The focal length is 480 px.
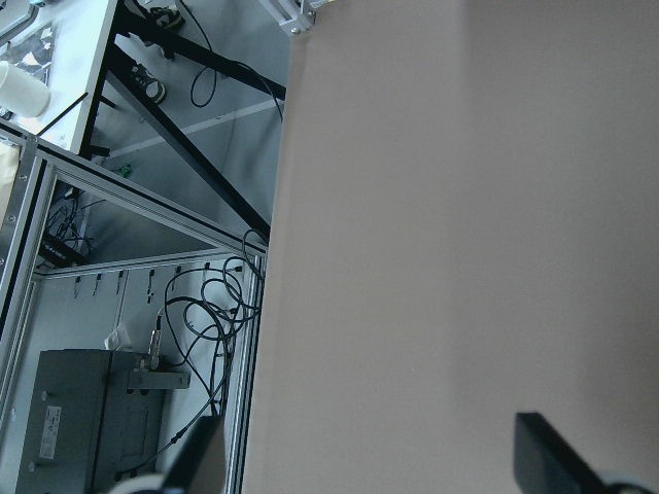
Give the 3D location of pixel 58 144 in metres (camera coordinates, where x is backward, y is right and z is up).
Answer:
(-0.794, -0.452, 0.175)

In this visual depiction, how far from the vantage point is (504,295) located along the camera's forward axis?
0.360 metres

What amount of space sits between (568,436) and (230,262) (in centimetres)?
91.2

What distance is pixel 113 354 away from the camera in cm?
101.7

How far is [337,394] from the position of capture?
39.5cm

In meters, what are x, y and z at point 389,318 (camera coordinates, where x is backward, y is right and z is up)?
(-0.395, 0.049, -0.057)

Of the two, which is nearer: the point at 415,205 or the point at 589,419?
the point at 589,419

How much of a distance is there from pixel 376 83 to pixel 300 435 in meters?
0.338

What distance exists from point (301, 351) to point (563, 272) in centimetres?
22.1

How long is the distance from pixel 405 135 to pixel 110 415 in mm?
864

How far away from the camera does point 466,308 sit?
14.55 inches

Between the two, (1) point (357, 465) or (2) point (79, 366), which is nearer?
(1) point (357, 465)

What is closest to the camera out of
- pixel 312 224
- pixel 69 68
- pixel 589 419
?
pixel 589 419

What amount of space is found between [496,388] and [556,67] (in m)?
0.268

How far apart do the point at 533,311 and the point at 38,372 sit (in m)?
1.087

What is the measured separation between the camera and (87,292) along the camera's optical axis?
1.326 meters

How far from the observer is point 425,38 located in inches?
18.43

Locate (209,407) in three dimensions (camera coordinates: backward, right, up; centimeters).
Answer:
(-102.1, -25.7, -33.5)

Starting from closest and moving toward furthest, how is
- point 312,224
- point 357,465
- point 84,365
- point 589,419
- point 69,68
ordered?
1. point 589,419
2. point 357,465
3. point 312,224
4. point 69,68
5. point 84,365

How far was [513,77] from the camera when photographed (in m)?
0.414

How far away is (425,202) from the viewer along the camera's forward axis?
41.3 centimetres

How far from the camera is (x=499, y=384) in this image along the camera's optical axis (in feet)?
1.120

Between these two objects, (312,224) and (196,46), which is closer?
(312,224)
